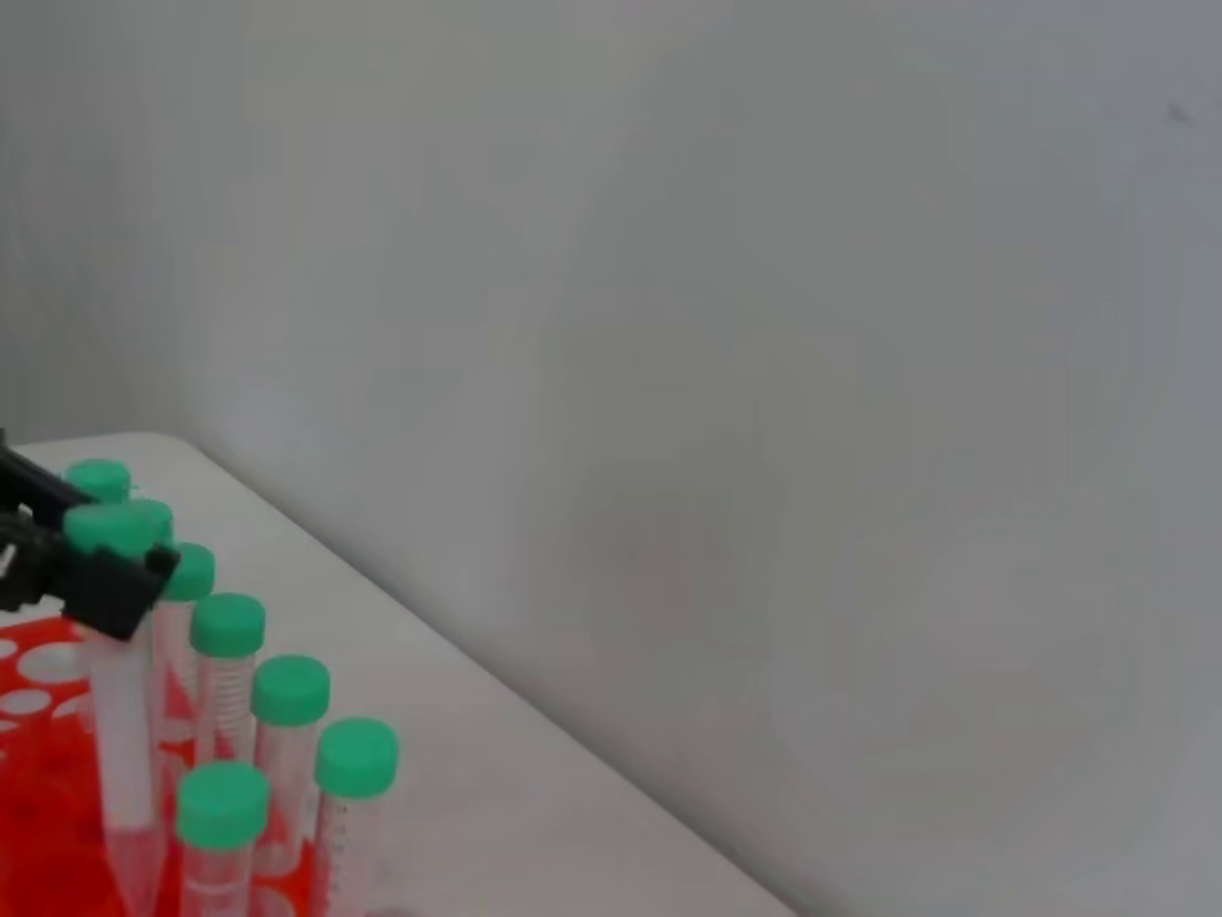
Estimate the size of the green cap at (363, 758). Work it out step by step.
Actual size ≈ 1.8 cm
Edge pixels: (317, 758), (396, 758)
Size in pixels = 396 − 317 = 79 px
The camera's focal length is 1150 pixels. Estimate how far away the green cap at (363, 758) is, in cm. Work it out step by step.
Depth = focal length × actual size ÷ size in pixels = 1150 × 1.8 ÷ 79 = 26.2 cm
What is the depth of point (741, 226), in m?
0.402
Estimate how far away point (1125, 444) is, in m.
0.330
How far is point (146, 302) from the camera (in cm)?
69.8
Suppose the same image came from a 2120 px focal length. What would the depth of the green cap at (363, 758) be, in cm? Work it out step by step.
Depth = focal length × actual size ÷ size in pixels = 2120 × 1.8 ÷ 79 = 48.3 cm
